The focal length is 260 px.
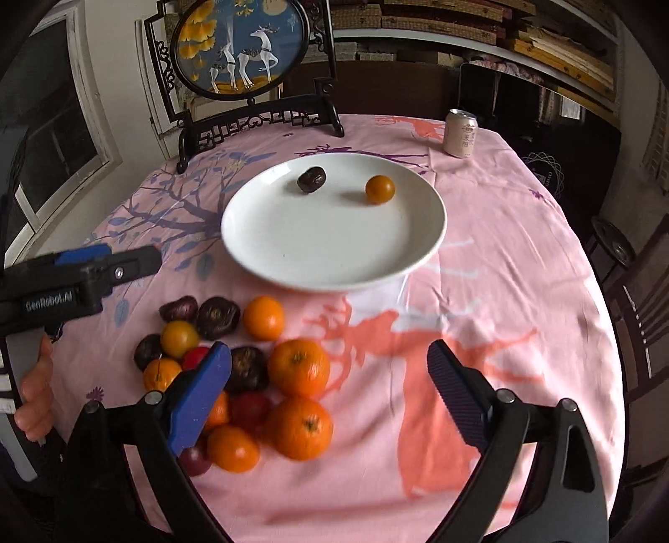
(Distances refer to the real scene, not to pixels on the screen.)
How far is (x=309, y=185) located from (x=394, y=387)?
26.4 cm

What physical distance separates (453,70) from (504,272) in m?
1.076

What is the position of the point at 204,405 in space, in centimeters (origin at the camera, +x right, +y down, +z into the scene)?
(-5.0, 5.2, 8.3)

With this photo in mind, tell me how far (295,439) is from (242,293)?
15.7 centimetres

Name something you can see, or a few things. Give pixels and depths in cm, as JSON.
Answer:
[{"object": "white plate", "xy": [301, 250], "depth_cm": 27.2}, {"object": "drink can", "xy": [460, 133], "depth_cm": 38.4}, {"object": "dark stand", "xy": [250, 112], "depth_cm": 48.8}]

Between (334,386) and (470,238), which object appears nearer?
(334,386)

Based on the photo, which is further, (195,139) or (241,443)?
(195,139)

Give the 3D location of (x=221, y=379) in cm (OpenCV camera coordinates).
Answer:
(-5.0, 4.8, 10.2)

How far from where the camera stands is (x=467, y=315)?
206 millimetres

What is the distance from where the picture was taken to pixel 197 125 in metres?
0.476

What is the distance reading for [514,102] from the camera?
1.590 metres

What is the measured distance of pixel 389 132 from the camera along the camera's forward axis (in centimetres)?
51.0

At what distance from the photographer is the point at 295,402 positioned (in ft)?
0.483

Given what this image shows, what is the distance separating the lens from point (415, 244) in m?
0.255

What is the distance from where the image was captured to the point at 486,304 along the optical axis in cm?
21.4

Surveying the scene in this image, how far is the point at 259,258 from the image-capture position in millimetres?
262

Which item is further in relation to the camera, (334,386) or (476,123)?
(476,123)

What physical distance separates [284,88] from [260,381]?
134.7 cm
